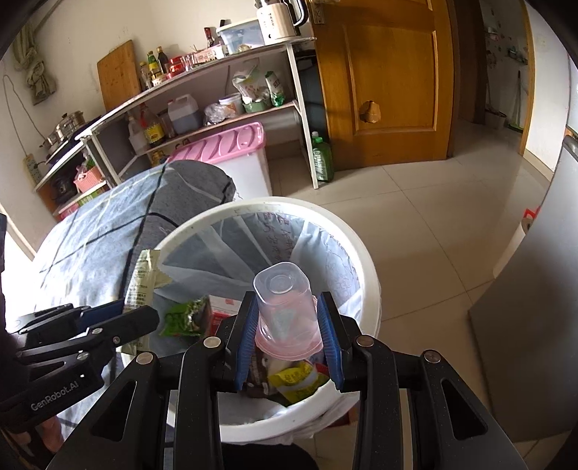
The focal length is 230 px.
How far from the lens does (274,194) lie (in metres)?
1.168

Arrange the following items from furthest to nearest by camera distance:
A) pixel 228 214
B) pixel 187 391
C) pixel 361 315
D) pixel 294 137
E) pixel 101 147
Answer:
pixel 294 137, pixel 101 147, pixel 228 214, pixel 361 315, pixel 187 391

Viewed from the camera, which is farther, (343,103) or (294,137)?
(294,137)

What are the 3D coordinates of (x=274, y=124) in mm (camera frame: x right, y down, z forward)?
(-85, -653, 1234)

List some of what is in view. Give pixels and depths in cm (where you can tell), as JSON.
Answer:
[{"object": "fridge", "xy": [538, 282]}, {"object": "pot", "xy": [64, 128]}, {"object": "floor", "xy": [428, 215], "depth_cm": 87.3}, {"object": "long shelf", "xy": [199, 101], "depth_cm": 108.9}, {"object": "wooden door", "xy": [387, 79], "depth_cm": 84.1}, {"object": "kettle", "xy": [278, 18]}]

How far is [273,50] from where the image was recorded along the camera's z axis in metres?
0.708

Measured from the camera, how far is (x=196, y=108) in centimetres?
104.5

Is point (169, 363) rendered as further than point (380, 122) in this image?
No

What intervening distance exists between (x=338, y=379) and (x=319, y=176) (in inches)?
43.99

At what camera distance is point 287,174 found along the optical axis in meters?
1.270

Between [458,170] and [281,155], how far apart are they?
113.6 centimetres

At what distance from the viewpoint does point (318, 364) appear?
0.654 ft

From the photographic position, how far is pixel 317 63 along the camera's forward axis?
2.758 feet

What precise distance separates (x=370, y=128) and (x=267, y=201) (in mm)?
1038

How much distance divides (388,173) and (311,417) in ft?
4.085

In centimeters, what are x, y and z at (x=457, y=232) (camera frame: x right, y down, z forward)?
(71.8, -1.8, 77.8)

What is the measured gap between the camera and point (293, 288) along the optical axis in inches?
4.00

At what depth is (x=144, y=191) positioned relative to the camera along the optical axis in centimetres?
36.6
